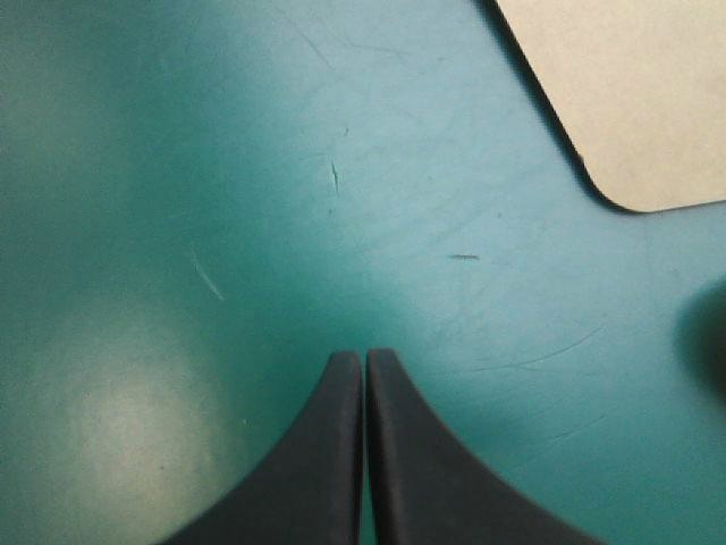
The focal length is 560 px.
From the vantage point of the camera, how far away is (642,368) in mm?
180

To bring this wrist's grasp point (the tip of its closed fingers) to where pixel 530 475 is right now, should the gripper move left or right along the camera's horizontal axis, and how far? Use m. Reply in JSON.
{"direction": "right", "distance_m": 0.052}

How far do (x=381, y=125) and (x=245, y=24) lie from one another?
0.06 metres

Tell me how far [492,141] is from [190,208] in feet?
0.34

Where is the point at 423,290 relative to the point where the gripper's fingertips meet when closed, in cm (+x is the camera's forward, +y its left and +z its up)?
(6.4, -2.0, 1.7)

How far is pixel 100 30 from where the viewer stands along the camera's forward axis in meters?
0.20

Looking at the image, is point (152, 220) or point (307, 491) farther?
point (152, 220)

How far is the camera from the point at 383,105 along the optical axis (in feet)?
0.63

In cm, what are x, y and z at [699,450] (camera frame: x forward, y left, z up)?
(17.7, -10.6, -6.4)

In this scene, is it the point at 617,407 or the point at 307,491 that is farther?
the point at 617,407

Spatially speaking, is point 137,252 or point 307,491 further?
point 137,252

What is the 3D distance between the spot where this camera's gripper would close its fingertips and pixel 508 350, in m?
0.08

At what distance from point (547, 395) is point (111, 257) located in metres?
0.15

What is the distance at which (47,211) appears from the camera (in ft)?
0.62

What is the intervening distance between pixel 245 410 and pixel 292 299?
3.8 centimetres

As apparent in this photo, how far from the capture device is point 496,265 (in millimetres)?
184

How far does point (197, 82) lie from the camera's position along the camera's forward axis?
7.59 inches

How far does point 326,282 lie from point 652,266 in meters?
0.11

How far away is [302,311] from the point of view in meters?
0.18

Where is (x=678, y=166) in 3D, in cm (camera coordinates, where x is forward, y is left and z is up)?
(18.7, -10.5, 2.6)

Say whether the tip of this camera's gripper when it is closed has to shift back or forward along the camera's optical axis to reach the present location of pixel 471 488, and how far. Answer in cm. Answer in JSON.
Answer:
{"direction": "back", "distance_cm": 5.1}

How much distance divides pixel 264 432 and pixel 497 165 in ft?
0.38

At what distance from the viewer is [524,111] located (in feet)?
0.62

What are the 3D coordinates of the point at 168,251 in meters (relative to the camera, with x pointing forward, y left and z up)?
(0.186, 0.063, -0.002)

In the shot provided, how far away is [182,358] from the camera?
182 mm
